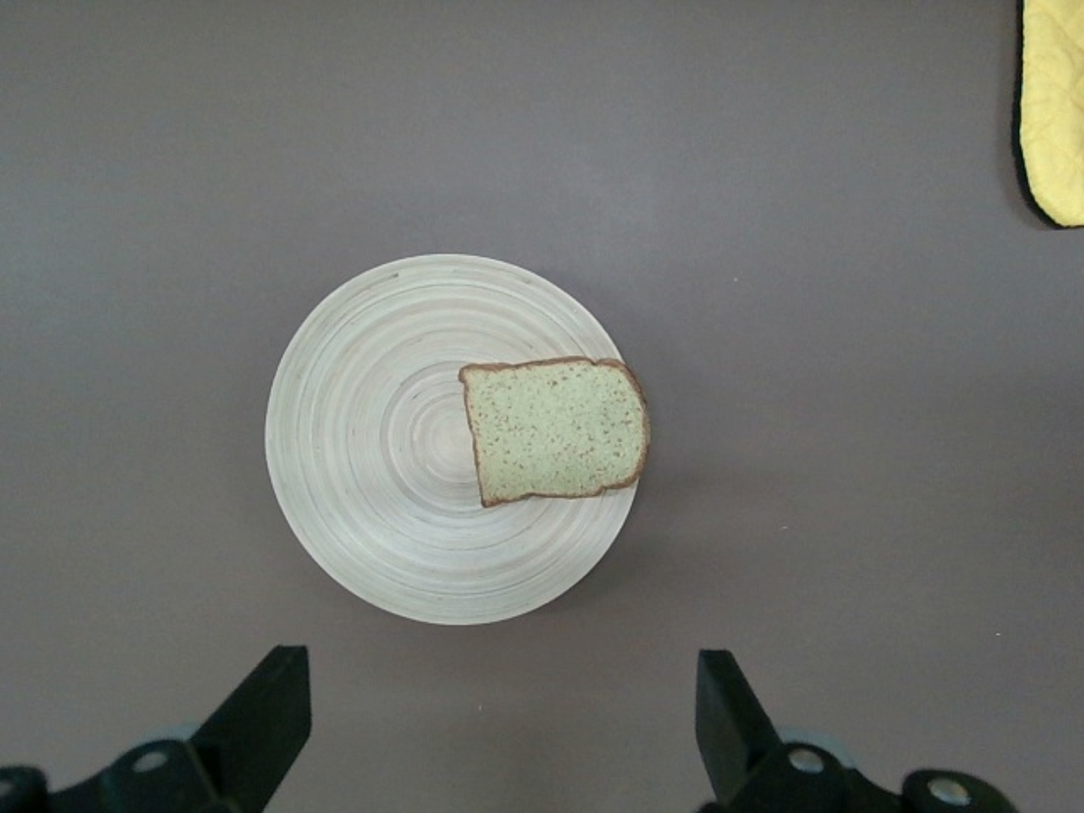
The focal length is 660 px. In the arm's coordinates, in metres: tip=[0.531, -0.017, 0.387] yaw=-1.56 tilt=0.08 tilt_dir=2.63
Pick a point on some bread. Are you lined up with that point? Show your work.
Bread: pixel (559, 424)
Spot straight below the gripper: (552, 423)
Offset right in the picture ~ 0.006 m
Offset up in the picture ~ 0.000 m
Picture right, in the arm's axes = (cos(yaw), sin(yaw)) = (cos(-1.56), sin(-1.56)) = (0.011, -1.000)
Picture up, in the arm's axes = (-sin(yaw), cos(yaw)) = (1.000, 0.011)
Move = offset right * picture right + offset up * picture up = 0.006 * (0.011, -1.000) + 0.000 * (1.000, 0.011) = (0.000, -0.006) m
Goal = tip + move = (0.531, -0.017) + (0.000, -0.006) = (0.531, -0.023) m
Length of the move = sqrt(0.000**2 + (-0.006)**2) = 0.006 m
Lined up (within 0.02 m)? 0.006 < 0.02, so yes
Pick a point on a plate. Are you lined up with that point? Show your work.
Plate: pixel (370, 456)
Spot straight below the gripper: (552, 423)
Offset right in the picture ~ -0.154 m
Offset up in the picture ~ -0.030 m
Picture right, in the arm's axes = (cos(yaw), sin(yaw)) = (cos(-1.56), sin(-1.56)) = (0.011, -1.000)
Picture up, in the arm's axes = (-sin(yaw), cos(yaw)) = (1.000, 0.011)
Move = offset right * picture right + offset up * picture up = -0.154 * (0.011, -1.000) + (-0.030) * (1.000, 0.011) = (-0.032, 0.154) m
Goal = tip + move = (0.531, -0.017) + (-0.032, 0.154) = (0.499, 0.137) m
Length of the move = sqrt((-0.032)**2 + 0.154**2) = 0.157 m
Lined up (within 0.02 m)? 0.157 >= 0.02, so no
